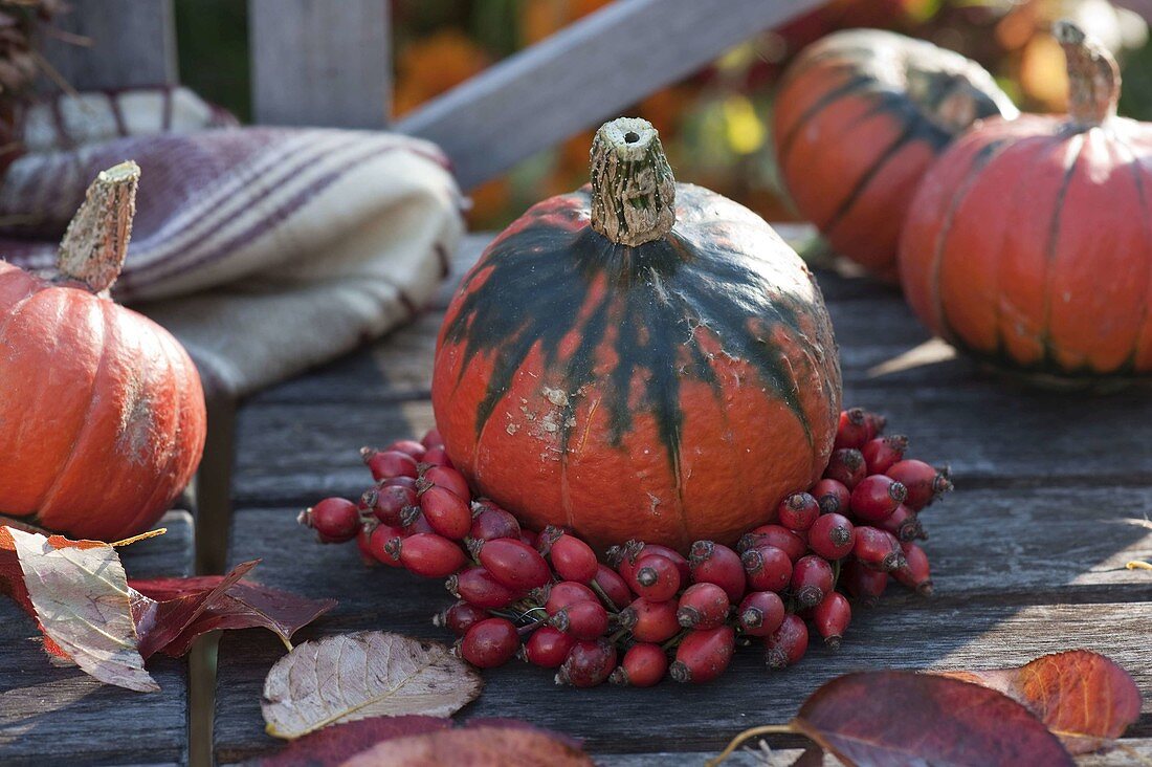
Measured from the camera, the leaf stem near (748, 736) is 61.7 centimeters away.
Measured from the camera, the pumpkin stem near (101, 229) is 71.6 centimeters away.
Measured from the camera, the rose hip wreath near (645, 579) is 64.7 centimeters away.
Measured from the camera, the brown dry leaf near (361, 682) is 65.1 centimeters away.
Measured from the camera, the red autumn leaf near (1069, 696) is 64.1 centimeters away.
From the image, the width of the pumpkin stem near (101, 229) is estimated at 2.2 centimeters.
